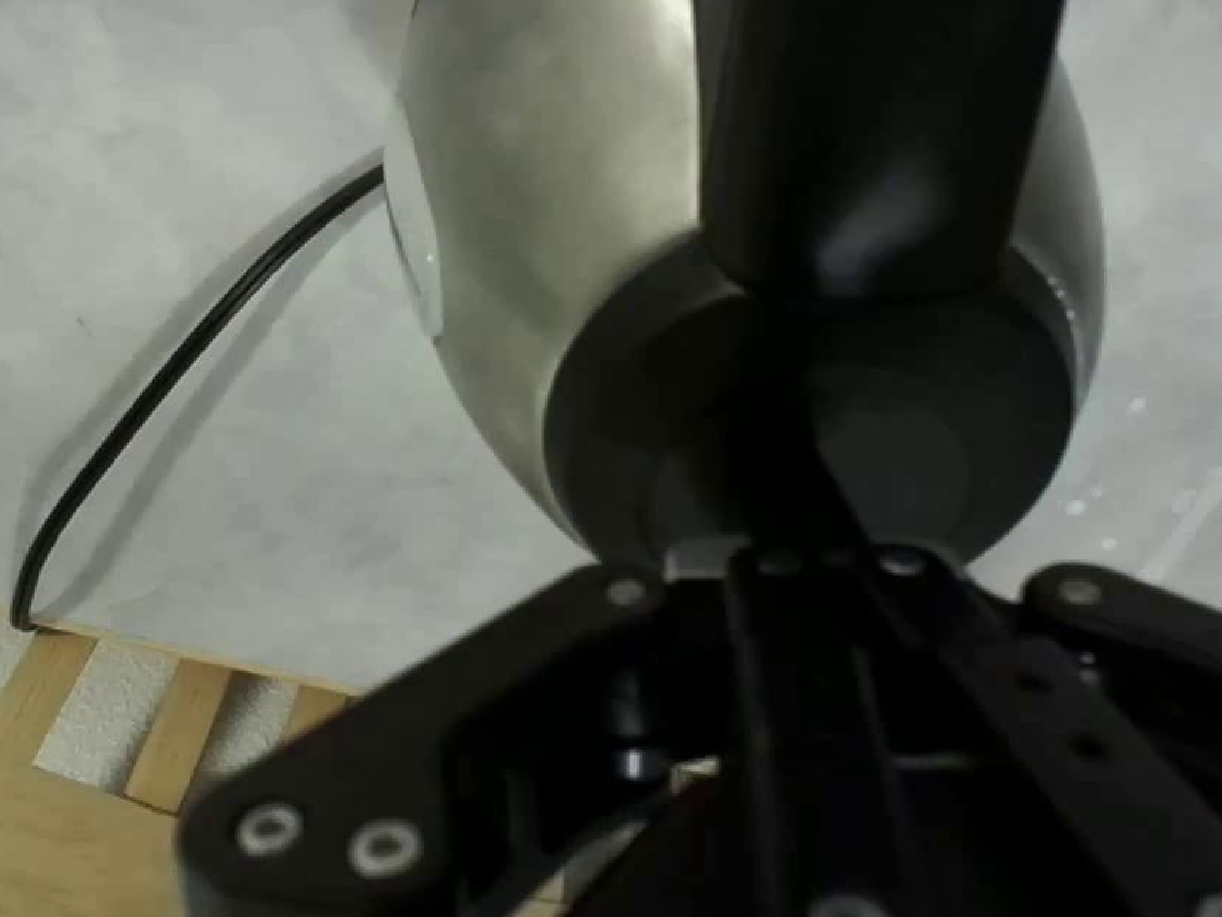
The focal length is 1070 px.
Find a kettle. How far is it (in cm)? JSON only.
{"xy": [746, 209], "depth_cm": 14.2}
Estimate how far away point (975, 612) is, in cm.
11.5
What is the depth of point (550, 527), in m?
0.457
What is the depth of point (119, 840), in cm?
46.5
